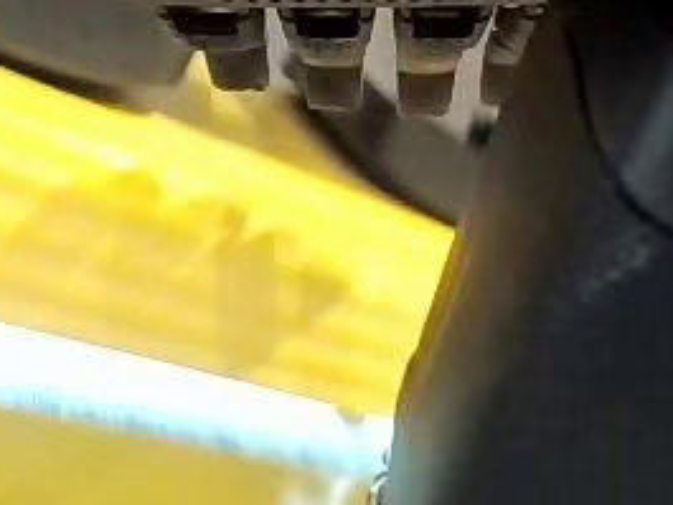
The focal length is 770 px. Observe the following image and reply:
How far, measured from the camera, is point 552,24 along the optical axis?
6.2 centimetres

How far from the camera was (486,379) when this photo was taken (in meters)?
0.07

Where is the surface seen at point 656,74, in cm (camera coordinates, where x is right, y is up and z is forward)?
(2.4, 1.3, 5.4)

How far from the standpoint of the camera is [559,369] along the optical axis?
0.07m

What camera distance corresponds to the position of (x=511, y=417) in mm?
71

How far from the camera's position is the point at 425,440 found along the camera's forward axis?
0.08m

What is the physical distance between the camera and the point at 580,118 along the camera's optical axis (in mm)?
59

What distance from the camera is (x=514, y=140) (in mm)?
66

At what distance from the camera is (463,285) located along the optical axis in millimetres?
75

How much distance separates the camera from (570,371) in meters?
0.07

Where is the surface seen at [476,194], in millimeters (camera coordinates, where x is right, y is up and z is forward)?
(14, 6, 74)

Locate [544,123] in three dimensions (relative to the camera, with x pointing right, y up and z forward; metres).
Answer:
(0.017, 0.011, 0.062)
